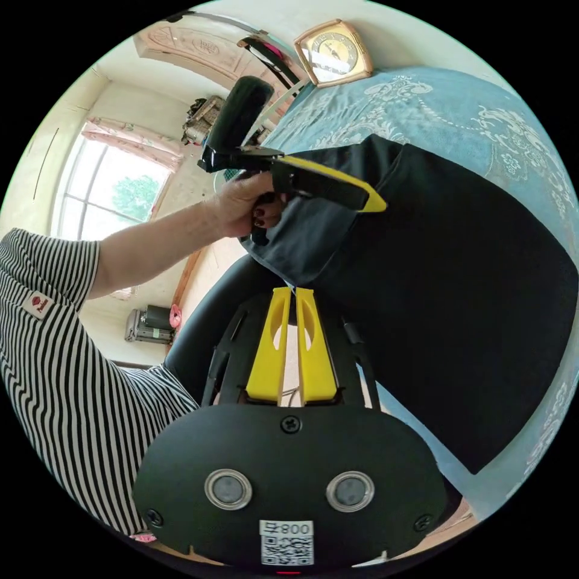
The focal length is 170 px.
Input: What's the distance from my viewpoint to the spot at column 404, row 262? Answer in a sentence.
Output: The z-distance from the camera to the spot at column 404, row 262 is 18.3 centimeters.
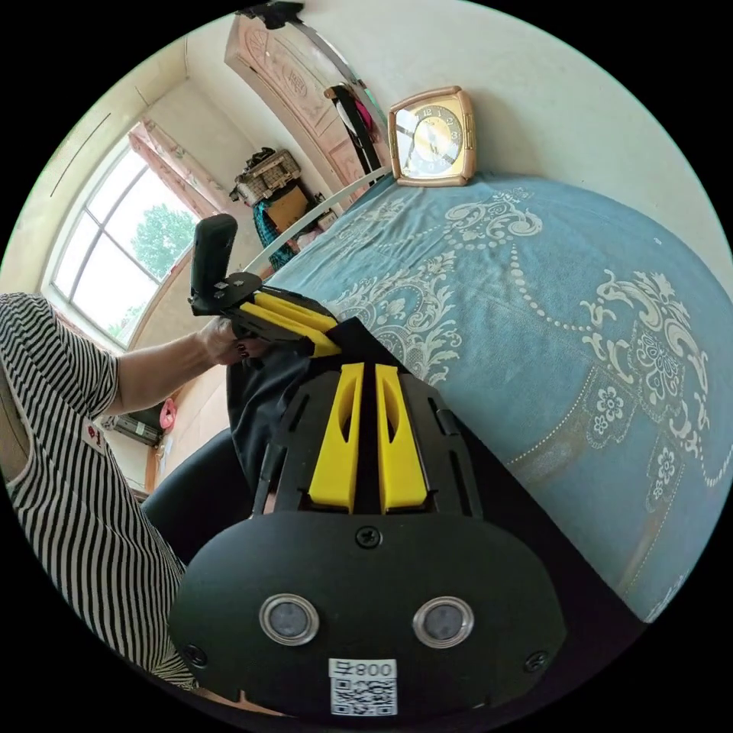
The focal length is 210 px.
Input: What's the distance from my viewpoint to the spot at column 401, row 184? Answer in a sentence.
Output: The z-distance from the camera to the spot at column 401, row 184 is 71.6 centimeters.
